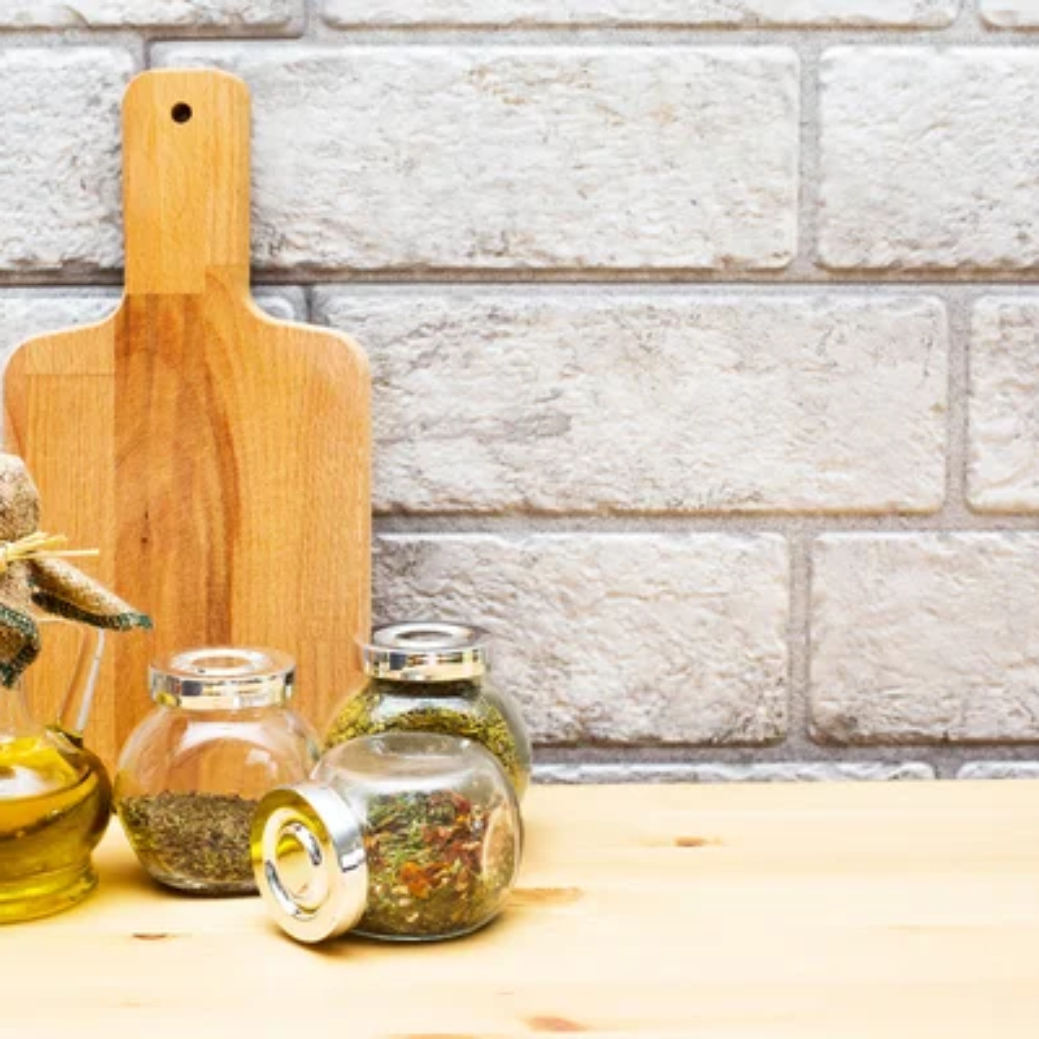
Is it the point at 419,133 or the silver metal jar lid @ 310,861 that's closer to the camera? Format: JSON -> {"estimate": "silver metal jar lid @ 310,861"}
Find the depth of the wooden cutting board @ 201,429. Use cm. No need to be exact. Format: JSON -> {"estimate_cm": 88}
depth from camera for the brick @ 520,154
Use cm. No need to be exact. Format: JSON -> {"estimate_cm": 92}
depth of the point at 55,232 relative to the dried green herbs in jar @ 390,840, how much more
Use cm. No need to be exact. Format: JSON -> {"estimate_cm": 19}
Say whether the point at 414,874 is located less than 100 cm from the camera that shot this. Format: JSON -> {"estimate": true}
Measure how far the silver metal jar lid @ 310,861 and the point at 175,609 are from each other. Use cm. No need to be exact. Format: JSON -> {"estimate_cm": 19}
